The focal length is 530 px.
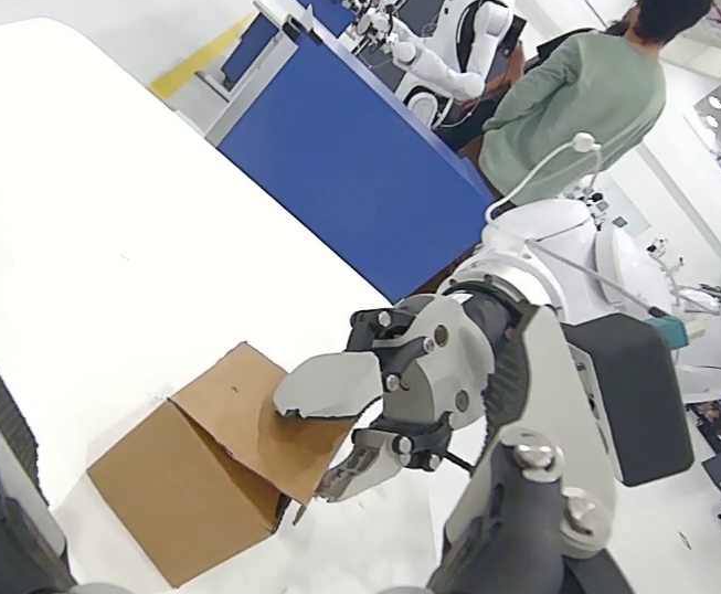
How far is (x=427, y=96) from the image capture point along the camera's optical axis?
244.2 cm

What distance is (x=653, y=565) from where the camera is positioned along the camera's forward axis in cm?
368.7

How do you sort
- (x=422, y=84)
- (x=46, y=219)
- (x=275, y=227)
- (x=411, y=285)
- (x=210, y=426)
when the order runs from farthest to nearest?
(x=422, y=84)
(x=411, y=285)
(x=275, y=227)
(x=46, y=219)
(x=210, y=426)

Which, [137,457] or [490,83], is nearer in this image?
[137,457]

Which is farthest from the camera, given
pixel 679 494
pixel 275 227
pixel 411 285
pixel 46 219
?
pixel 679 494

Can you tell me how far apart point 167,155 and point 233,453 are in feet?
1.34

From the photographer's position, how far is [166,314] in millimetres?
392

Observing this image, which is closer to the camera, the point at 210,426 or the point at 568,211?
the point at 210,426

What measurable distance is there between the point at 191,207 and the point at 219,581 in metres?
0.35

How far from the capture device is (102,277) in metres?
0.36

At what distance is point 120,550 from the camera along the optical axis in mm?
255

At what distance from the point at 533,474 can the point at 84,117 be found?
0.52 metres

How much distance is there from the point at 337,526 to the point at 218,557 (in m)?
0.16

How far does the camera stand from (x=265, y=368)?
29.8 centimetres

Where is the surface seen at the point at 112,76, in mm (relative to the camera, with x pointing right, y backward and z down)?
(-279, -554, -253)

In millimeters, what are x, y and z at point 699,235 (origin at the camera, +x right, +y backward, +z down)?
(3802, -6691, -701)

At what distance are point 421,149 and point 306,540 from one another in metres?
0.96

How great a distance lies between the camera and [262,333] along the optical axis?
0.48 m

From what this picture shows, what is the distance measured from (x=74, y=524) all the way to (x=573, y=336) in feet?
0.83

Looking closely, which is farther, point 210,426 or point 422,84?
point 422,84

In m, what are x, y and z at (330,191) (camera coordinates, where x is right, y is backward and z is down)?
(-0.068, -1.229, -0.243)

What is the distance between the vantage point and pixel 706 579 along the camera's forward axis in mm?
4402

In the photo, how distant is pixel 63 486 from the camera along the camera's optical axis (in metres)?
0.25
